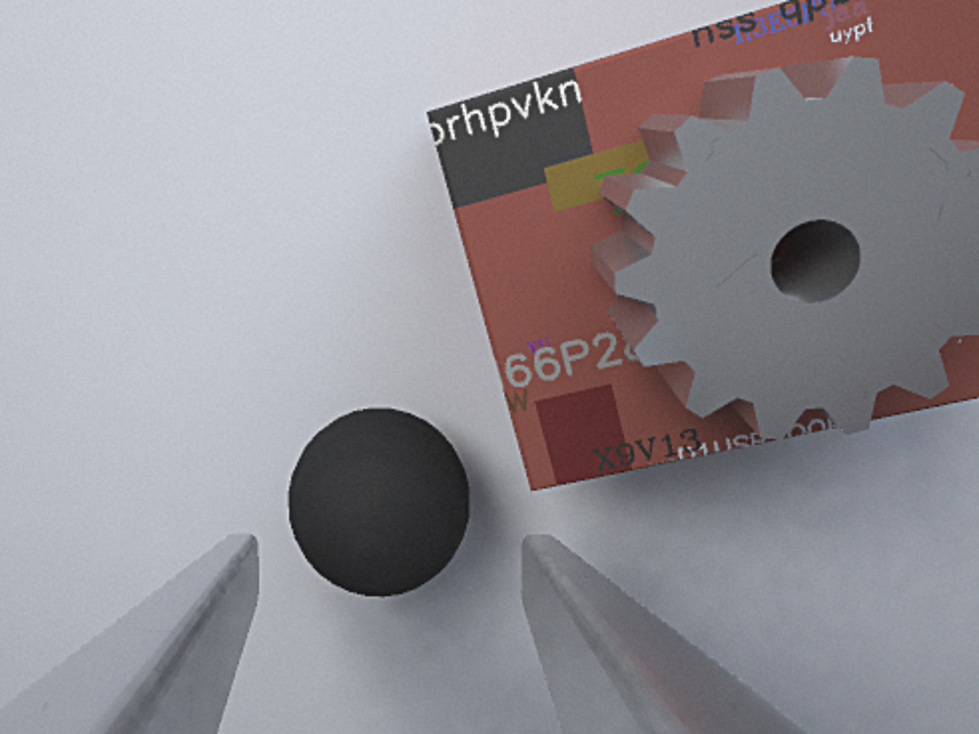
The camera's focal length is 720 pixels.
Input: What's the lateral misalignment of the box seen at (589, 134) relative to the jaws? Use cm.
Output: Right by 3.2 centimeters.
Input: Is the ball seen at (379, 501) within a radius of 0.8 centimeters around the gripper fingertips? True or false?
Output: False.
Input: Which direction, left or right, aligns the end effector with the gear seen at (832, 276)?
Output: Right.
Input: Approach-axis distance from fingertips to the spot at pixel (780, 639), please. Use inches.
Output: 1.3 inches.
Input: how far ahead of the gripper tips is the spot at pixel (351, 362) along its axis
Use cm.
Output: 3.1 centimeters.
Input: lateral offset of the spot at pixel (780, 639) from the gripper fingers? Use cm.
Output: Right by 10.5 centimeters.
